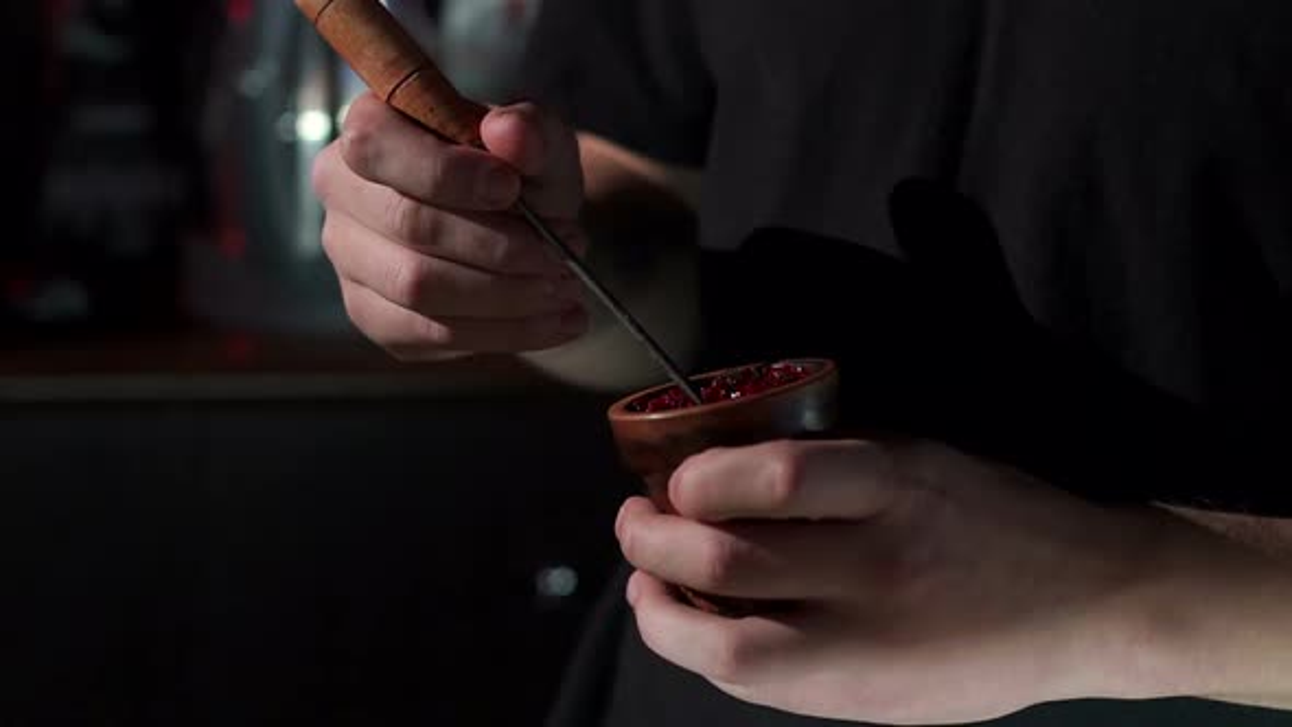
What's the camera's distance to the brown ceramic bowl located at column 721, row 430, in centimetres? Reply in plain English.
Close to 75.1 centimetres.

What's the camera's distance to the metal skewer located at column 609, row 303, in centimetres? Reply in plain English.
Close to 79.5 centimetres.

Width across the metal skewer located at column 609, row 303, please. Report lengths in centimetres. Reply in plain English.
Best guess: 0.4 centimetres.

For a two-finger grasp, how wide is the brown ceramic bowl located at column 721, row 430, in centimetres? Reply in plain English.
Approximately 7.8 centimetres.

